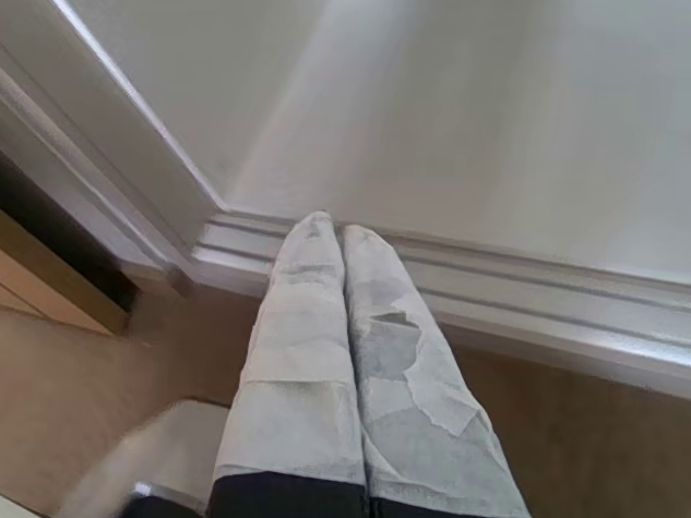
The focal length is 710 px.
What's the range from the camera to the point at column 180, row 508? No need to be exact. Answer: approx. 25 inches
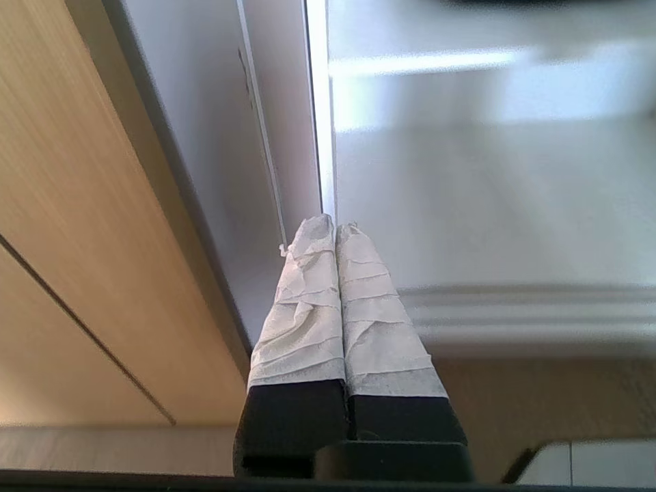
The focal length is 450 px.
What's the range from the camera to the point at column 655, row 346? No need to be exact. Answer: approx. 33 inches
